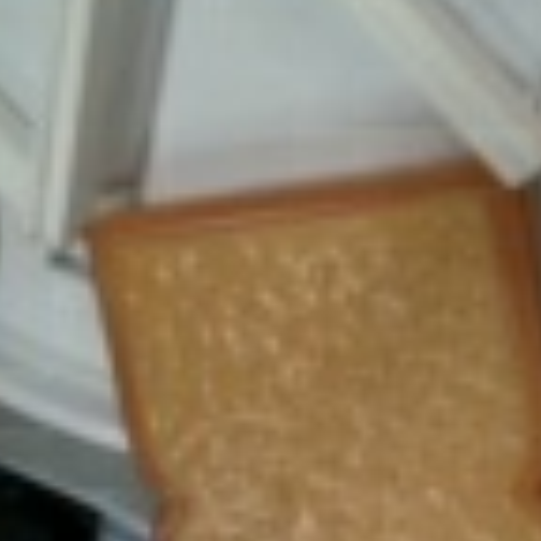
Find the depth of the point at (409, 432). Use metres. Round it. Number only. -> 0.19
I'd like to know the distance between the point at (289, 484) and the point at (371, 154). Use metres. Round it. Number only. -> 0.06
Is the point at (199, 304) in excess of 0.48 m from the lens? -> no
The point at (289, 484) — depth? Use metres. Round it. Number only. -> 0.20
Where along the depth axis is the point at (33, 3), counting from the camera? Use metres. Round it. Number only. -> 0.21
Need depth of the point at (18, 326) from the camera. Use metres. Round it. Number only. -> 0.24
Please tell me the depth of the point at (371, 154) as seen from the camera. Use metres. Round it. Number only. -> 0.19
